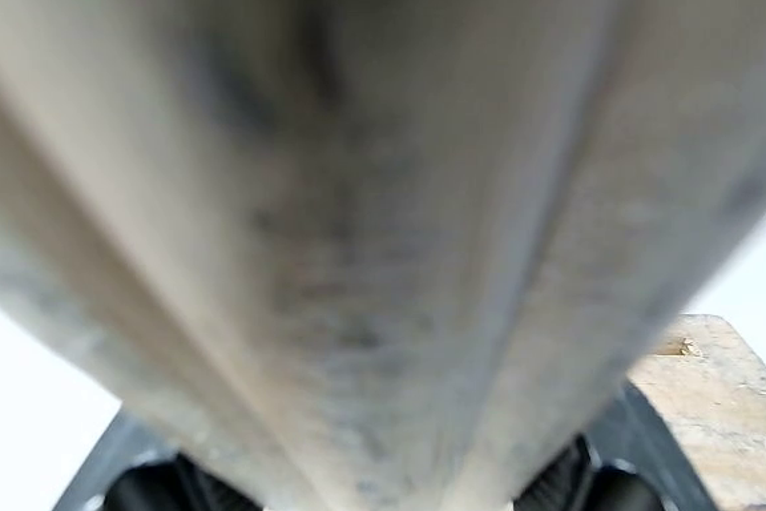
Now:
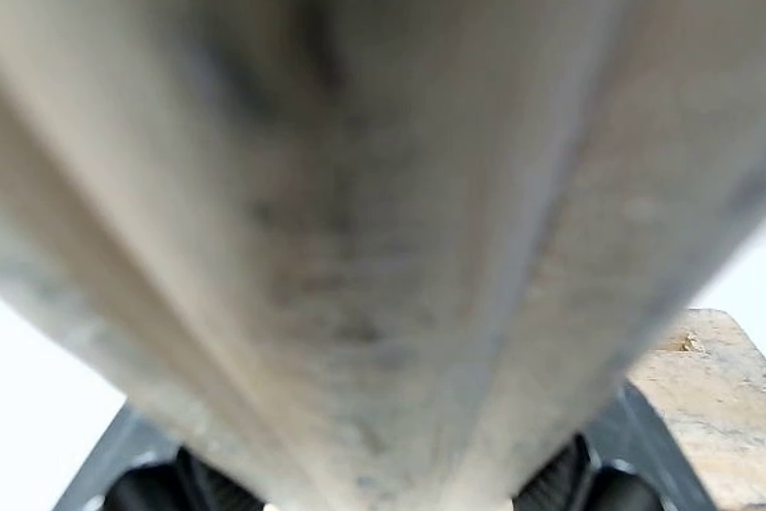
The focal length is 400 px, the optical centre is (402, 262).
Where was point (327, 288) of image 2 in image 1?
moved
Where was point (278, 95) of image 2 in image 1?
moved
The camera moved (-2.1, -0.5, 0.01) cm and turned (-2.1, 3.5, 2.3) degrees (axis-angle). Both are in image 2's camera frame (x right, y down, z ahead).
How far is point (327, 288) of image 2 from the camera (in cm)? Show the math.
In image 1: it moved, so can't triangulate
Estimated depth ≈ 3.5 cm
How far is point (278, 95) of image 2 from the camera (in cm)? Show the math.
In image 1: it moved, so can't triangulate
Estimated depth ≈ 2.9 cm
